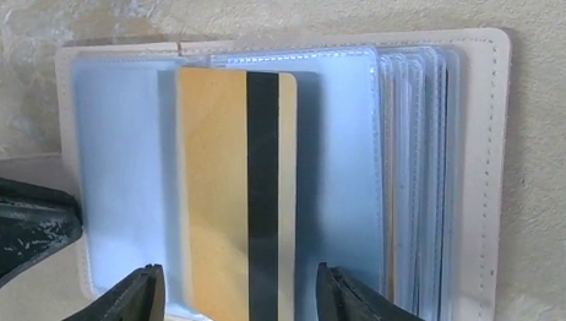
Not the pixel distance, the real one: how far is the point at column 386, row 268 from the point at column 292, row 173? 3.7 centimetres
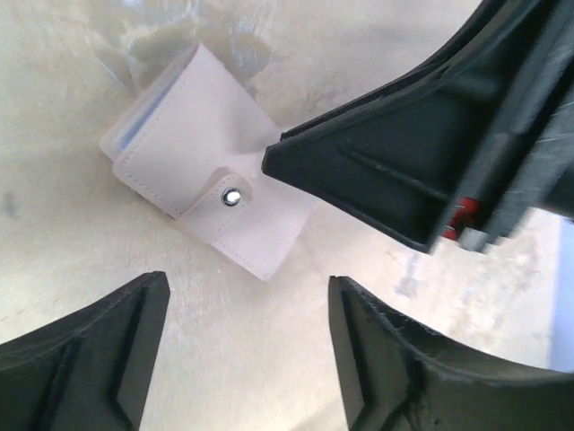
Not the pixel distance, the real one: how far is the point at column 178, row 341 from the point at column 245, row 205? 8.9 centimetres
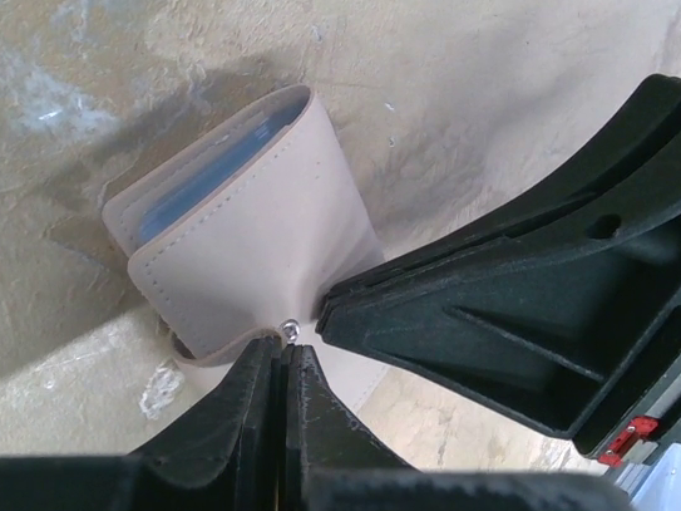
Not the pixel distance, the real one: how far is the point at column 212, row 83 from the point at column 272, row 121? 2.1 centimetres
